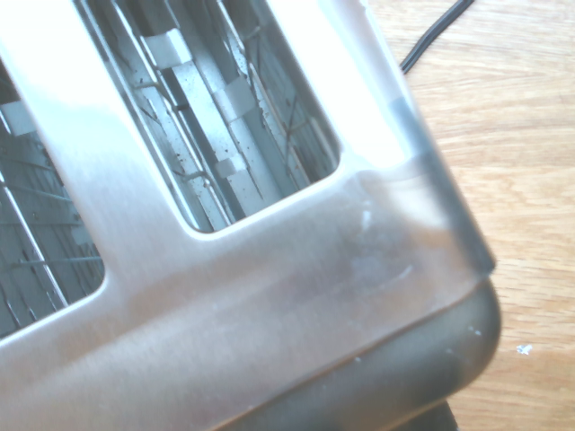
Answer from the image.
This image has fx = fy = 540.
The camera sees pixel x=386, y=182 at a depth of 12 centimetres.
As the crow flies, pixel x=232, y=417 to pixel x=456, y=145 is 23 centimetres.
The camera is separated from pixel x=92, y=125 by 11 centimetres.
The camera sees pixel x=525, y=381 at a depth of 30 centimetres.
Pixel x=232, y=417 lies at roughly 11 centimetres from the camera.
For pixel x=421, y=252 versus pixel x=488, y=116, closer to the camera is pixel x=421, y=252.
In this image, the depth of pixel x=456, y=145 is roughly 30 centimetres.
